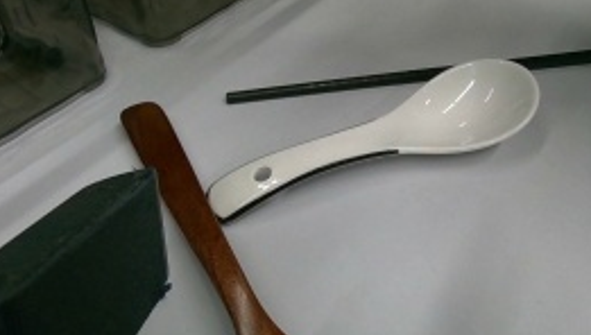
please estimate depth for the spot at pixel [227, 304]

13.9 cm

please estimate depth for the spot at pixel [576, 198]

17.8 cm

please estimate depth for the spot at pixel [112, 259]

7.8 cm

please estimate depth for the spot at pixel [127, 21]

23.1 cm

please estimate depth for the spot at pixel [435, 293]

15.3 cm

